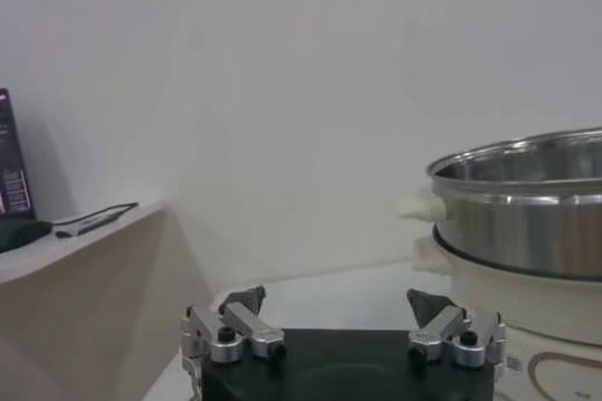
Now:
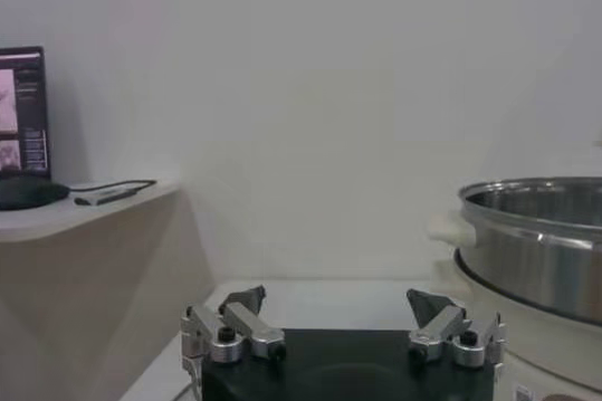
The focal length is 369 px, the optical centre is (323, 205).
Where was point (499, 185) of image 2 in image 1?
[468, 155]
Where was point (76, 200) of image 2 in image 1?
[57, 234]
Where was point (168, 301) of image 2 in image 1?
[172, 320]
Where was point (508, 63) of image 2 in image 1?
[471, 30]
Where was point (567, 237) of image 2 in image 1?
[535, 195]
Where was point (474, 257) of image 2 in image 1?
[448, 229]
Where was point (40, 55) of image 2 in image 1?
[6, 97]
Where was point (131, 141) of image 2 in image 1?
[110, 167]
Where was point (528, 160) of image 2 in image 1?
[506, 124]
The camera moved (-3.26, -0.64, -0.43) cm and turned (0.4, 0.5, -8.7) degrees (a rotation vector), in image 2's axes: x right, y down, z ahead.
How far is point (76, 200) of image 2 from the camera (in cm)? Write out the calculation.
In image 1: (57, 234)
Lens distortion: small
Without the rotation = (57, 234) rotated by (-0.4, -0.5, 8.7) degrees = (50, 196)
Parallax in x = 50 - 76 = -26 px
Pixels from centre = 50 - 323 = -273 px
Depth = (focal length * move right - pixels from centre * move ahead) / parallax = (369 * (-3.26) - (-273) * (-0.43)) / (-26) = (-1202.94 - 117.39) / (-26) = -1320.33 / (-26) = 50.8 cm
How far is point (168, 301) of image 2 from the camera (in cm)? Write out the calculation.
In image 1: (172, 320)
Lens distortion: small
Without the rotation = (172, 320) rotated by (-0.4, -0.5, 8.7) degrees = (152, 299)
Parallax in x = 152 - 168 = -16 px
Pixels from centre = 152 - 323 = -171 px
Depth = (focal length * move right - pixels from centre * move ahead) / parallax = (369 * (-3.26) - (-171) * (-0.43)) / (-16) = (-1202.94 - 73.53) / (-16) = -1276.47 / (-16) = 79.8 cm
